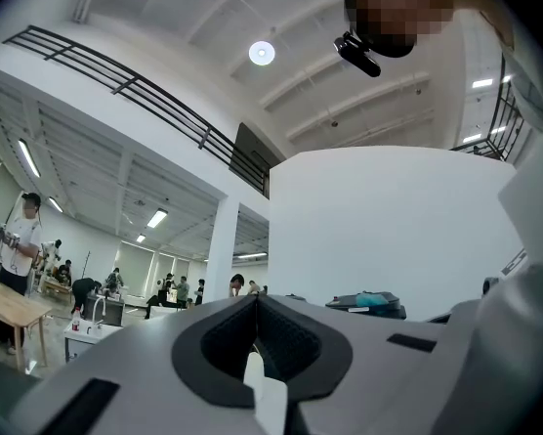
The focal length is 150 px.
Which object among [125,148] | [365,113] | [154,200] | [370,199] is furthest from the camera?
[365,113]

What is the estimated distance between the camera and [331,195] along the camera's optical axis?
2.215 metres

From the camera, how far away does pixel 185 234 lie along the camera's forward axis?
390.0 cm

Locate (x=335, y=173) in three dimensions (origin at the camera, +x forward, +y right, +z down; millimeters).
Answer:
(2331, 1061, -725)

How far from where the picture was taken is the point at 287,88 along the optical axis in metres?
3.863

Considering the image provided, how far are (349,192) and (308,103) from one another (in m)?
4.243

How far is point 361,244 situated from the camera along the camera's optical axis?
1.703 metres

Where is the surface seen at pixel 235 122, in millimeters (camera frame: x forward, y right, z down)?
(3400, -875, -2477)

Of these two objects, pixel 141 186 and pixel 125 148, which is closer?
pixel 125 148

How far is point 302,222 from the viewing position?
233.8 cm

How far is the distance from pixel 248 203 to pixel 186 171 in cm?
109.2

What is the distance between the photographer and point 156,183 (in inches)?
81.74

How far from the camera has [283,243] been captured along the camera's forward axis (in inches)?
93.70

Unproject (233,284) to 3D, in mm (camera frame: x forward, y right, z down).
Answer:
(2479, -670, 1234)

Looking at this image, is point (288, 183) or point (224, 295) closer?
point (224, 295)

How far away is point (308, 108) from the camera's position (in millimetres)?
4572

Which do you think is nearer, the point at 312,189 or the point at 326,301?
the point at 326,301

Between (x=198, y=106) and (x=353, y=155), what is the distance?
123.15 inches

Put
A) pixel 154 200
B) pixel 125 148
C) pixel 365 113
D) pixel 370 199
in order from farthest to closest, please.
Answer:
1. pixel 365 113
2. pixel 154 200
3. pixel 370 199
4. pixel 125 148

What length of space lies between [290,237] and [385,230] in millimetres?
1338

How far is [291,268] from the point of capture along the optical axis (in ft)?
6.959

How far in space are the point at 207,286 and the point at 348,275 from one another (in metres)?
1.696

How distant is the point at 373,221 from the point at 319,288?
3.605 feet
